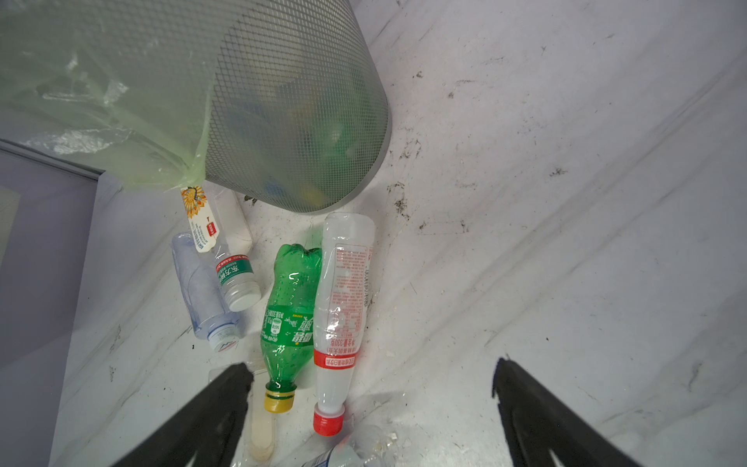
Operator: Which direction, left or right, aligns the end effector with the green bottle?
Robot: left
Operator: How much reach is still needed along the approach axis to get level with the green bottle? [mm] Roughly is fine.
Robot: approximately 144 mm
